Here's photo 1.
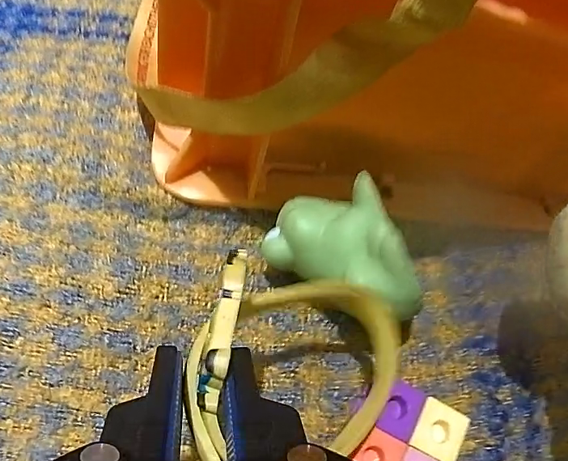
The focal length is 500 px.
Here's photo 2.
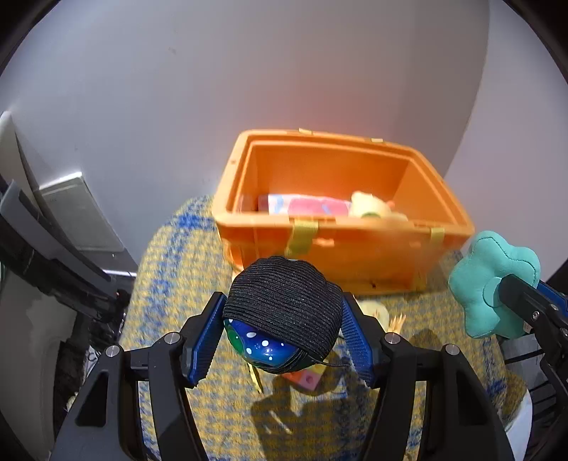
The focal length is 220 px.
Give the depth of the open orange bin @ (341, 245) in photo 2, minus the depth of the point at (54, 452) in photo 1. 64 mm.
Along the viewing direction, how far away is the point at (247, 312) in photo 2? Approx. 93 mm.
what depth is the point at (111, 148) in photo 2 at Approx. 319 mm.
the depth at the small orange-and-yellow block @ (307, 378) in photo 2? Approx. 208 mm.
